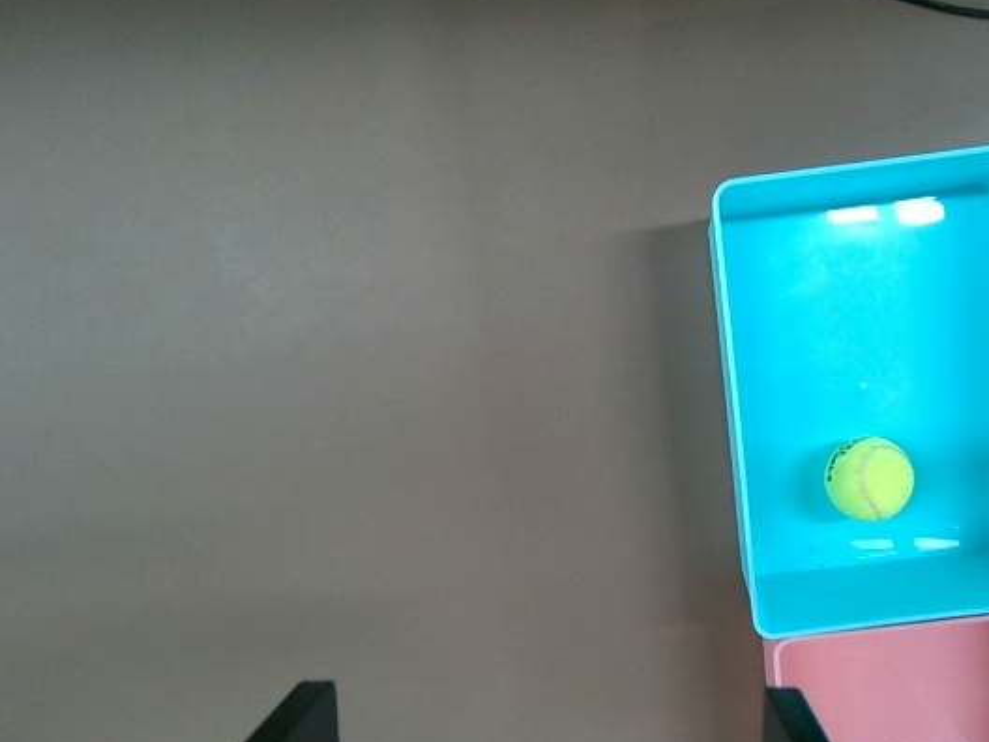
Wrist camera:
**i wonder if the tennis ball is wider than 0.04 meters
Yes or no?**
yes

